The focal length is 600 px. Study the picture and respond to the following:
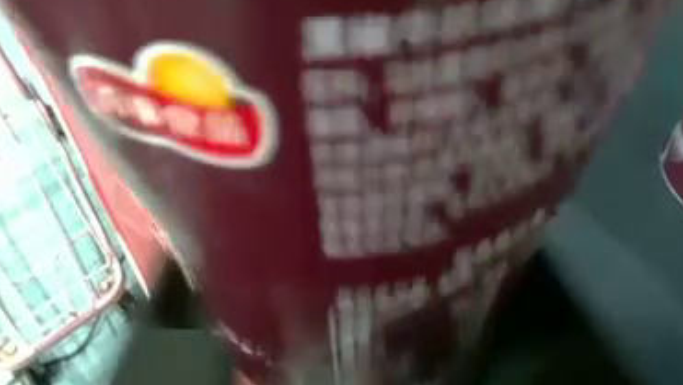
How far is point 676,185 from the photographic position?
0.255m

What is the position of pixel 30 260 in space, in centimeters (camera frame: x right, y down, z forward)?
(-65.3, 14.4, 121.3)

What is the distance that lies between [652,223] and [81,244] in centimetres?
119.0

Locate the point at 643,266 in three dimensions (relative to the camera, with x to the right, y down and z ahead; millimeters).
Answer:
(114, 28, 239)

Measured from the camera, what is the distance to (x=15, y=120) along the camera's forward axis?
1.364m

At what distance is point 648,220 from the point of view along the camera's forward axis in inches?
9.86

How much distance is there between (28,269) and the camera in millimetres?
1196

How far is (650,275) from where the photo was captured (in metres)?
0.237

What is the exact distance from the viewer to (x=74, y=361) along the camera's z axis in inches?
44.02

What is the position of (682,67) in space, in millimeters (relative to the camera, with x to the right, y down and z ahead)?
(161, -60, 296)

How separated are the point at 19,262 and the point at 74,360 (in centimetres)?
25.4

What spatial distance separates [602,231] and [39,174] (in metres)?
1.326

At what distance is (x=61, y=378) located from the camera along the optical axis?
110.4 centimetres

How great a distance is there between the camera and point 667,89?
289 mm

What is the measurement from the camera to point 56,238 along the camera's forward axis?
4.063 ft
